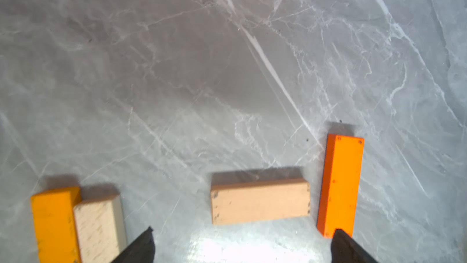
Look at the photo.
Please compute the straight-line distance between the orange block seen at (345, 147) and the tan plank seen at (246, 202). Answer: 10.1 centimetres
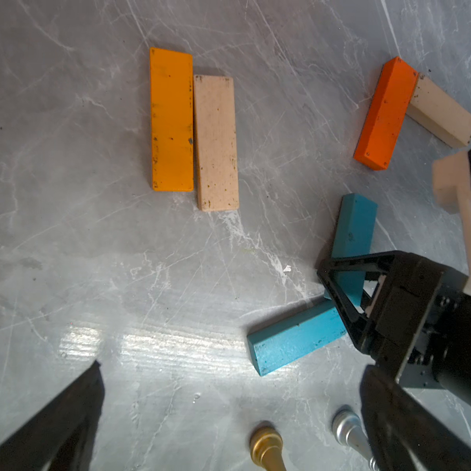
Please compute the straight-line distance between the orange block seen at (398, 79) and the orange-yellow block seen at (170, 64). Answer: 19.9 centimetres
